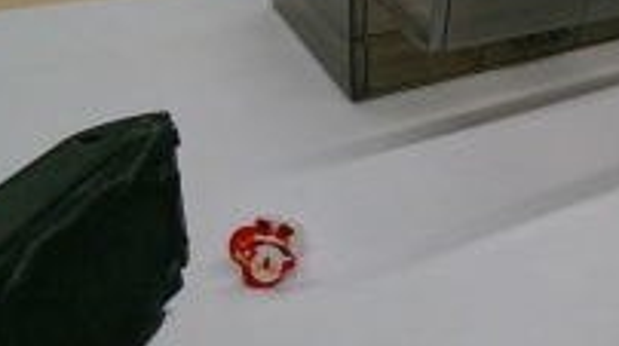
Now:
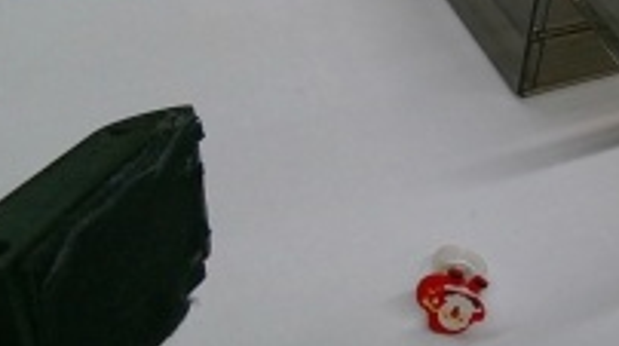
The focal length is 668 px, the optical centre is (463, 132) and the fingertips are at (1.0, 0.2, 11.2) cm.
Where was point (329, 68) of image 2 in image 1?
[176, 89]
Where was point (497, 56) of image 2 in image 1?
[336, 71]
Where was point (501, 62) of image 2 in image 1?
[339, 76]
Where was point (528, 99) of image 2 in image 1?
[362, 104]
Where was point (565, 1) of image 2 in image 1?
[381, 7]
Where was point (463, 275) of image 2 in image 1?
[270, 224]
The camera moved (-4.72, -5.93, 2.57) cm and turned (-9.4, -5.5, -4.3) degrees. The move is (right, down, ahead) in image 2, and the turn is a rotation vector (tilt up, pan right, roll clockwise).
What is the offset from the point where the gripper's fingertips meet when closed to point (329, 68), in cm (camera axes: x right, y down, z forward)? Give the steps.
Match in image 1: (176, 89)
Lens distortion: small
With the camera's turn undone = (176, 89) rotated by (9.4, 5.5, 4.3) degrees = (251, -39)
Shift in y = -39 - 68 = -107 px
Pixels from centre = -39 - 132 = -171 px
Depth = (focal length × move down - pixels from centre × move ahead) / shift = (668 × (-5.93) - (-171) × 2.57) / (-107) = (-3961.24 - (-439.47)) / (-107) = -3521.77 / (-107) = 32.9 cm
Right of the camera = (x - centre x) × depth / focal length = (329 - 463) × 32.9 / 668 = -6.6 cm
Down from the camera = (y - centre y) × depth / focal length = (68 - 132) × 32.9 / 668 = -3.2 cm
From the fingertips = (right, down, depth) - fingertips = (-6.6, -3.2, 32.9) - (1.0, 0.2, 11.2) = (-7.6, -3.4, 21.7) cm
Between the fingers? no
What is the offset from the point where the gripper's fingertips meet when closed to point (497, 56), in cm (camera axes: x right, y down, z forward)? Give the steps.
Match in image 1: (336, 71)
Lens distortion: small
With the camera's turn undone = (336, 71) rotated by (9.4, 5.5, 4.3) degrees = (408, -48)
Shift in y = -48 - 56 = -104 px
Pixels from centre = -48 - 132 = -180 px
Depth = (focal length × move down - pixels from centre × move ahead) / shift = (668 × (-5.93) - (-180) × 2.57) / (-104) = (-3961.24 - (-462.6)) / (-104) = -3498.64 / (-104) = 33.6 cm
Right of the camera = (x - centre x) × depth / focal length = (497 - 463) × 33.6 / 668 = 1.7 cm
Down from the camera = (y - centre y) × depth / focal length = (56 - 132) × 33.6 / 668 = -3.8 cm
From the fingertips = (right, down, depth) - fingertips = (1.7, -3.8, 33.6) - (1.0, 0.2, 11.2) = (0.7, -4.0, 22.4) cm
Between the fingers? no
